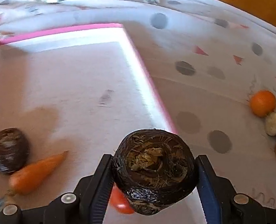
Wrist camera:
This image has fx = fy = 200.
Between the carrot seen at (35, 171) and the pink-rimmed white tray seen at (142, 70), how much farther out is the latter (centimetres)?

7.3

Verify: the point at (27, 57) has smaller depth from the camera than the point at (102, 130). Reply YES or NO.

NO

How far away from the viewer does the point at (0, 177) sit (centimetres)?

15.2

